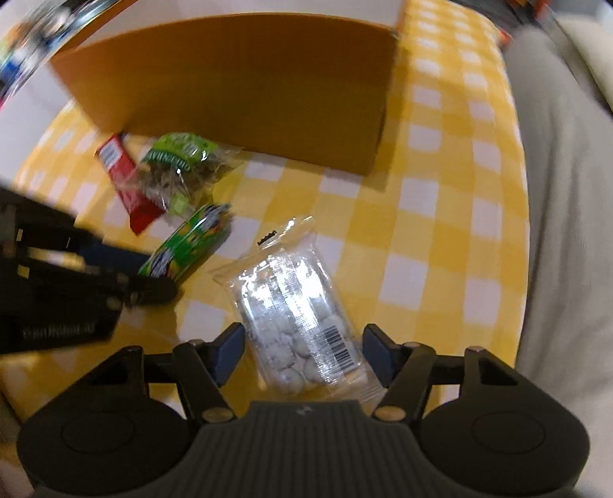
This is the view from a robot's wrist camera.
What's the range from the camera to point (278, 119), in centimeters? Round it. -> 17 centimeters
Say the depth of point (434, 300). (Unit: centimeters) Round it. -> 17 centimeters
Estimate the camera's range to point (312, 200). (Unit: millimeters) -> 196 millimeters
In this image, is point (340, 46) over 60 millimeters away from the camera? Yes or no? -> yes
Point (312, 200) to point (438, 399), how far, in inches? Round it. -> 6 inches
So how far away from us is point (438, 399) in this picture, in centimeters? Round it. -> 13 centimeters
